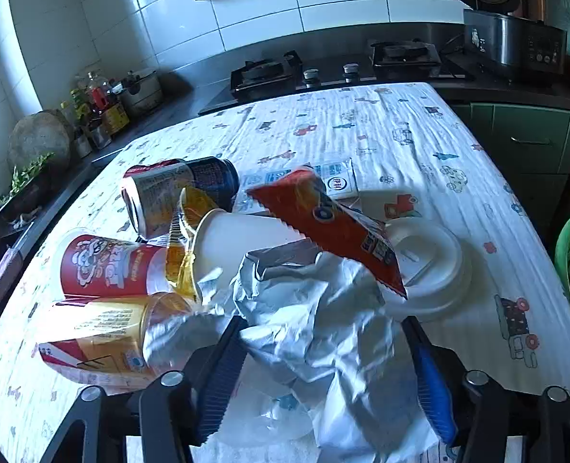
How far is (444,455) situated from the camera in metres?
0.107

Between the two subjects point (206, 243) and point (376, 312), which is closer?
point (376, 312)

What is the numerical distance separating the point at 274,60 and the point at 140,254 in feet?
2.829

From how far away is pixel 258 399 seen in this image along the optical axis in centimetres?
16.4

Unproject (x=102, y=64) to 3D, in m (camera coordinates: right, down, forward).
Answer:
(-0.912, -0.808, 1.059)

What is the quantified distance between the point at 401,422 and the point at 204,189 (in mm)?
248

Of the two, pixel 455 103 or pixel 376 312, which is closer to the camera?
pixel 376 312

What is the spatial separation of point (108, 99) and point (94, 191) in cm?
59.0

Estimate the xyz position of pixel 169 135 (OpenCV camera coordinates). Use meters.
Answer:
(-0.274, -0.224, 0.633)

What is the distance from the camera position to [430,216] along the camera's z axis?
239 mm

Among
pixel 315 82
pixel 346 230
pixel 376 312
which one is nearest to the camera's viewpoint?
pixel 376 312

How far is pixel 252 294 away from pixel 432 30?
3.841ft

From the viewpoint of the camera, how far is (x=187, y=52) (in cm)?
102.9

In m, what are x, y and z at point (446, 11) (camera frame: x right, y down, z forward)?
(0.556, -0.835, 0.744)

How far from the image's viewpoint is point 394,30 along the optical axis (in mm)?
846

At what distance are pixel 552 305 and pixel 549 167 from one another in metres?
0.732

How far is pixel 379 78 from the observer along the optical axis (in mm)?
632

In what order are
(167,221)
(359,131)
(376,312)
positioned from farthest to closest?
(359,131) > (167,221) > (376,312)

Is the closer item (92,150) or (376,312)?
(376,312)

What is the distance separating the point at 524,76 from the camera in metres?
0.484

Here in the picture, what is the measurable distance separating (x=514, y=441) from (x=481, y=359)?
0.195ft

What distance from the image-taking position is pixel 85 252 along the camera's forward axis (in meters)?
0.214

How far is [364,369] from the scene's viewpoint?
0.088 m
